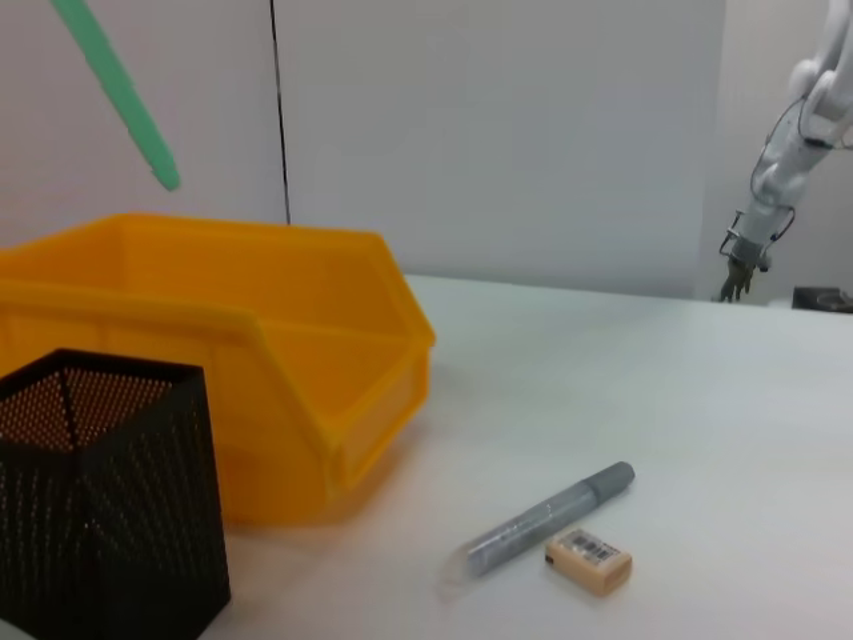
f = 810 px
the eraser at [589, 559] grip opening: 23 mm
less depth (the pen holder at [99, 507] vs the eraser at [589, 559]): The pen holder
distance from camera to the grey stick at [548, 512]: 399 mm
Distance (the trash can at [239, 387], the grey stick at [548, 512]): 161 mm
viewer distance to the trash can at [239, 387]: 373 mm
